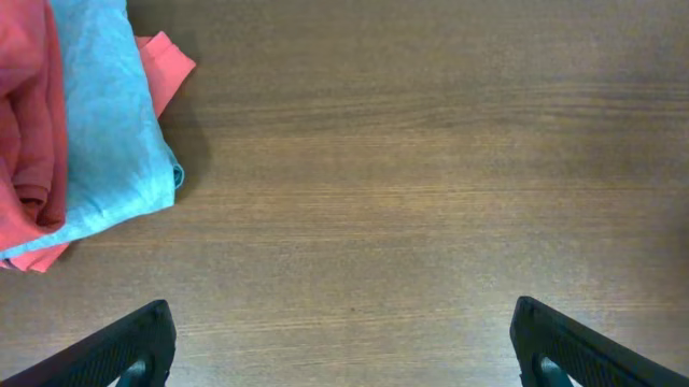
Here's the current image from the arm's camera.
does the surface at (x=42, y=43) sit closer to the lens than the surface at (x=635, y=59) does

yes

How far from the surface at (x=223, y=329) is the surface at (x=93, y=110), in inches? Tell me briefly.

Somewhere around 8.0 inches.

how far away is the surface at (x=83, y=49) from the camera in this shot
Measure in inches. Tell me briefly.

Around 11.1 inches.

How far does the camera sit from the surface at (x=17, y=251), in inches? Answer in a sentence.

I'd say 9.7 inches.

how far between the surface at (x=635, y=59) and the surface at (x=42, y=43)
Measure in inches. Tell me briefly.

Roughly 20.5 inches in a straight line.

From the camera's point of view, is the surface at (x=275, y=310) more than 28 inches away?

no

